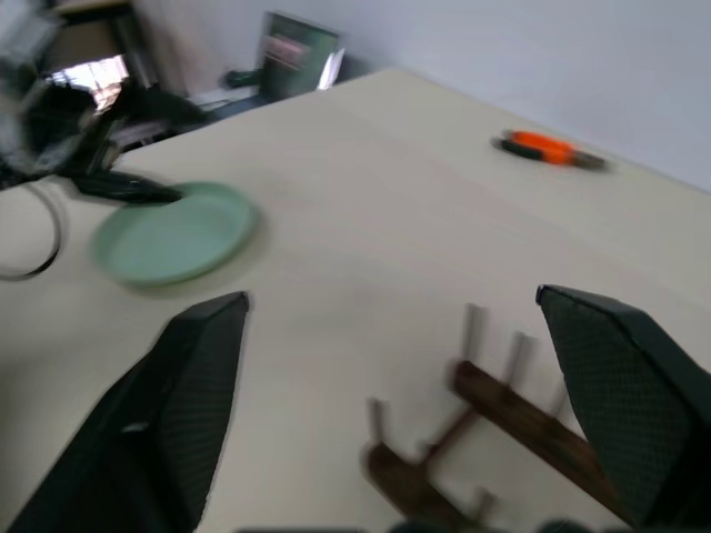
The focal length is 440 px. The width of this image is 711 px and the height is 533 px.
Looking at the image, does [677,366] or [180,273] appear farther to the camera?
[180,273]

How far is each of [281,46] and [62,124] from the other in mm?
749

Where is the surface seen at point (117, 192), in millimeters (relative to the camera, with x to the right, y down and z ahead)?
(-165, -53, 309)

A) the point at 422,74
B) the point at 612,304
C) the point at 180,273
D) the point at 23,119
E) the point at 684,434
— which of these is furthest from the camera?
the point at 422,74

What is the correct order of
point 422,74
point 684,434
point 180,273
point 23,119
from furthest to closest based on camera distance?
point 422,74 > point 180,273 > point 23,119 > point 684,434

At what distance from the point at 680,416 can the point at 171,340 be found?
0.079 metres

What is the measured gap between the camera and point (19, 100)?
0.904ft

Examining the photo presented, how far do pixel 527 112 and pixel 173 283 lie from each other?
1.775 ft

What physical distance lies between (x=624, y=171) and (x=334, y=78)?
0.581m

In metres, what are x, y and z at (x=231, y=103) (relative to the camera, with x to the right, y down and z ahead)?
(-0.290, -0.400, 1.063)

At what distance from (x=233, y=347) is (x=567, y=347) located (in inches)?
2.79

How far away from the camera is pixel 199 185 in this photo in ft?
1.823

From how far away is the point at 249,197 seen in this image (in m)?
0.562

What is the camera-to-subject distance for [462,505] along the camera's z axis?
289 mm

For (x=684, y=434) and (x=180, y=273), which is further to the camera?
(x=180, y=273)

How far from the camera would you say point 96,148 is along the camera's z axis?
1.016 feet

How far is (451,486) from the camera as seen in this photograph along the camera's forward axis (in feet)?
0.978

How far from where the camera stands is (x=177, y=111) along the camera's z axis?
12.73 inches

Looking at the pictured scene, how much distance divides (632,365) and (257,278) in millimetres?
412

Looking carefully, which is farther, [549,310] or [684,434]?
[549,310]

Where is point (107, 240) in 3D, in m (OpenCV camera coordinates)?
(-0.275, -0.031, 0.493)

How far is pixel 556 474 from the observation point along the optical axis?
301mm

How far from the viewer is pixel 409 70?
31.35 inches
